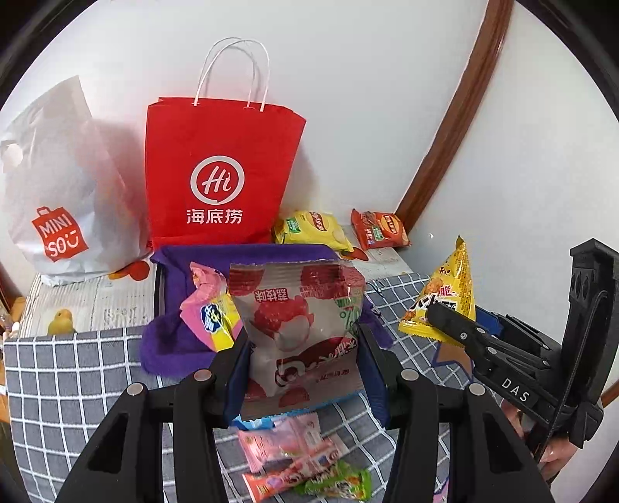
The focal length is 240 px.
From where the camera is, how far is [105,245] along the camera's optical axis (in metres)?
0.271

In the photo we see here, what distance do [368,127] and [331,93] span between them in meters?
0.131

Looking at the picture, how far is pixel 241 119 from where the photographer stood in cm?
26.9

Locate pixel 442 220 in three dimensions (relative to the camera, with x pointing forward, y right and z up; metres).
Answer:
(0.618, 0.409, 0.145)

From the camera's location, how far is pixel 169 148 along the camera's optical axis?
255 millimetres

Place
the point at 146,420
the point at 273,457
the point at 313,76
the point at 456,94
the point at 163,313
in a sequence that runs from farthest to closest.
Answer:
1. the point at 456,94
2. the point at 313,76
3. the point at 163,313
4. the point at 273,457
5. the point at 146,420

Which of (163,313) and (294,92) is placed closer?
(163,313)

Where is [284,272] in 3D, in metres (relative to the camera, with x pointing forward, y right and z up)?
(0.093, -0.008, -0.001)

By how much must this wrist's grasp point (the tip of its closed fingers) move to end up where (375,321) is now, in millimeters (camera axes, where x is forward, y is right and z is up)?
(239, 114, -51)

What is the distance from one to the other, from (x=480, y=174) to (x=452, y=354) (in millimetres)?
470

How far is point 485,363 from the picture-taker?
9.9 centimetres

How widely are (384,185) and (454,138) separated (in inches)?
10.47

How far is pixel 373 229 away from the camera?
0.611 m

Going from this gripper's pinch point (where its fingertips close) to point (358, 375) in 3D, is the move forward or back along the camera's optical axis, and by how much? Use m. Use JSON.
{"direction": "back", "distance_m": 0.023}

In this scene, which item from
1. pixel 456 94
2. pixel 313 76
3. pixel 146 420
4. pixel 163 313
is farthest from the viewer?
pixel 456 94

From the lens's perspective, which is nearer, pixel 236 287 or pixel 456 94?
pixel 236 287

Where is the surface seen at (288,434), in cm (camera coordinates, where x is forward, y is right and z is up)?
(22.5, -1.9, -19.0)

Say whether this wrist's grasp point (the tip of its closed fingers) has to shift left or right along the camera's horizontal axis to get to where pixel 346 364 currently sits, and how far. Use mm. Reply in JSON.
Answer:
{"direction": "right", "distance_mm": 19}

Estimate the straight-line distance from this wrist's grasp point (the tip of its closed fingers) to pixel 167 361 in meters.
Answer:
0.201

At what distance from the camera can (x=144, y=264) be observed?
35.9cm

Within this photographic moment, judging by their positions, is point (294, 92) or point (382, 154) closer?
point (294, 92)

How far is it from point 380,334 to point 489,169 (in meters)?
0.527

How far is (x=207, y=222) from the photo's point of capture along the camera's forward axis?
0.370 meters

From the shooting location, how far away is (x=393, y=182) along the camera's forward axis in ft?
2.045

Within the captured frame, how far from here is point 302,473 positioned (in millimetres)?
180

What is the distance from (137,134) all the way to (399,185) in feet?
2.201

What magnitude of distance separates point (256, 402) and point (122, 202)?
1.204ft
